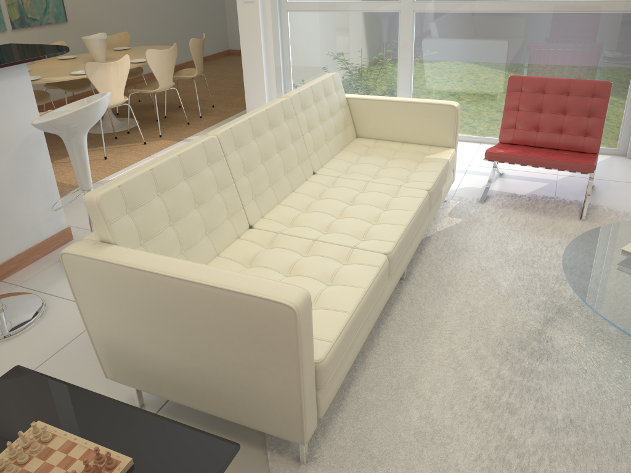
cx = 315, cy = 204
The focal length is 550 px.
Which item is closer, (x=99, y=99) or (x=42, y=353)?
(x=42, y=353)

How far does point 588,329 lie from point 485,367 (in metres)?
0.61

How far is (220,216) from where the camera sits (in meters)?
2.55

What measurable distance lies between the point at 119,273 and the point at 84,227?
216 cm

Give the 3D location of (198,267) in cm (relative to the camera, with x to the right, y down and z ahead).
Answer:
(-39, 21, 183)

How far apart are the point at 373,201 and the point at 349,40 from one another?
111 inches

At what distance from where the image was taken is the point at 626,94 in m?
4.56

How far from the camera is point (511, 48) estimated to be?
4.78 m

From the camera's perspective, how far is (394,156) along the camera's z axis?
3680 millimetres

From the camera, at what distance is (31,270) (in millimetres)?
3328

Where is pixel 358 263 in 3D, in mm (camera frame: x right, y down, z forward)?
(193, 262, 2417)

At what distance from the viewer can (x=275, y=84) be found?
5.79 metres

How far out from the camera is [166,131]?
5963mm

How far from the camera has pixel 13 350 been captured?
263 cm

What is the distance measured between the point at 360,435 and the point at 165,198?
1.22 m

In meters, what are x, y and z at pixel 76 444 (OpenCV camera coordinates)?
(-0.68, 0.69, 1.55)

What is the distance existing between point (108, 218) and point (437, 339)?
5.16 ft

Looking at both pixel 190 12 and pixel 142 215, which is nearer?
pixel 142 215

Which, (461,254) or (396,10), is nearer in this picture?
(461,254)

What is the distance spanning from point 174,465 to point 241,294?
506 millimetres

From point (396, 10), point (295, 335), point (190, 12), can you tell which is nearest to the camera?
point (295, 335)

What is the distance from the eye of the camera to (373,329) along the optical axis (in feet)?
8.73

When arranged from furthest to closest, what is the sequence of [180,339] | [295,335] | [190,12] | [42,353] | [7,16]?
[190,12], [7,16], [42,353], [180,339], [295,335]
